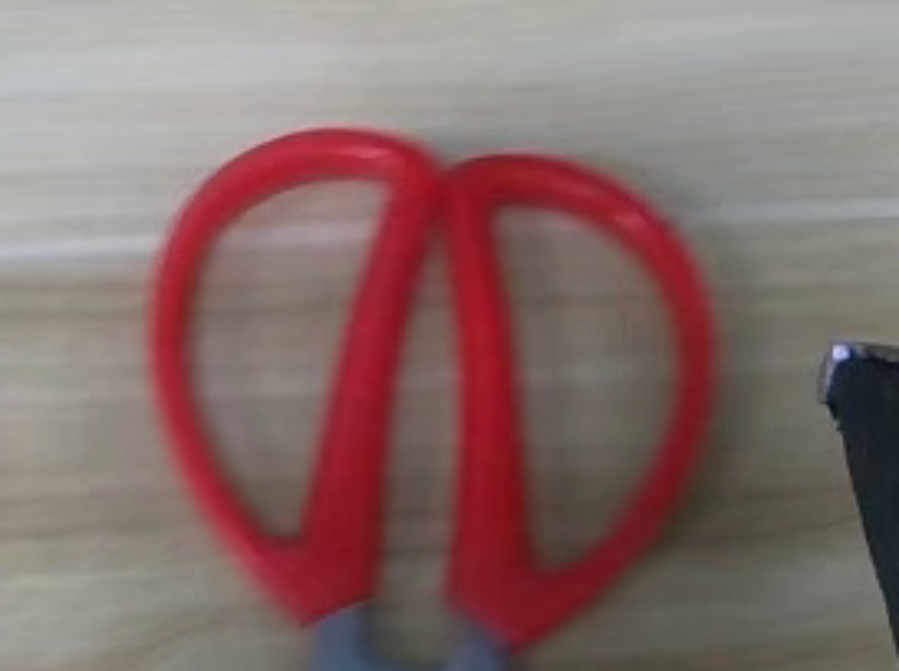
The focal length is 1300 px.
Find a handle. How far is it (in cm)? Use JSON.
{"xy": [317, 570], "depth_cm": 19.0}
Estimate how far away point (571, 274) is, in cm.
21.9
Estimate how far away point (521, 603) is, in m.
0.186
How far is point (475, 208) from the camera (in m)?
0.219
